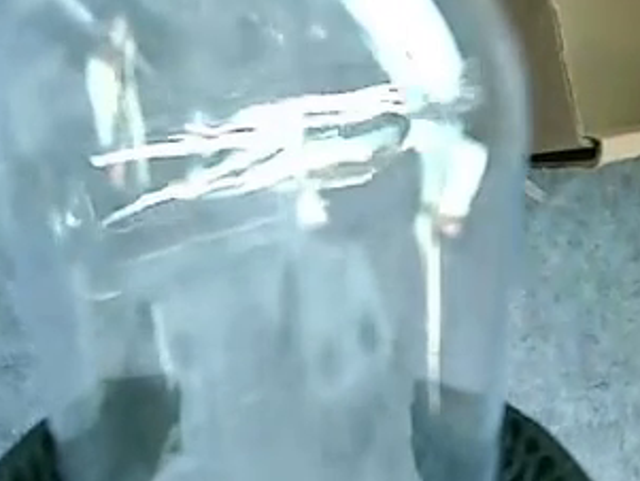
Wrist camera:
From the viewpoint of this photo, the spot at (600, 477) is 28.0 centimeters away.
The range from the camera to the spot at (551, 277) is 27.5 centimeters.
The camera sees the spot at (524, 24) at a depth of 23.0 centimeters.
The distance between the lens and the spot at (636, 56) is 29.5 centimeters.
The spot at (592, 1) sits 28.7 centimeters from the camera.
